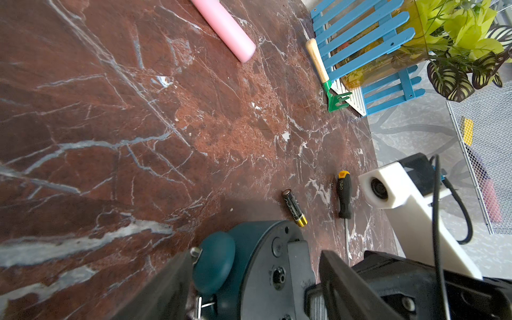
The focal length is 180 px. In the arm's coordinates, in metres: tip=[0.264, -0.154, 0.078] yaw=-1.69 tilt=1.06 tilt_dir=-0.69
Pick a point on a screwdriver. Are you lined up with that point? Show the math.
Screwdriver: at (344, 176)
Spot straight below the gripper: (225, 256)
Gap right in the image ≈ 0.287 m
Gap up in the image ≈ 0.107 m
Image right, in the arm's axes = (cos(yaw), sin(yaw)) = (cos(-1.69), sin(-1.69)) = (-0.119, -0.993)
Image up, in the arm's axes = (-sin(yaw), cos(yaw)) = (0.993, -0.119)
Move = gap right × image right + gap up × image up = 0.287 × (-0.119, -0.993) + 0.107 × (0.993, -0.119) = (0.072, -0.298) m
New position = tip + move = (0.264, -0.154) + (0.072, -0.298) = (0.336, -0.452) m
Distance to move = √(0.072² + (-0.298)²) = 0.307 m
Lined up (within 0.02 m)? 0.307 ≥ 0.02, so no
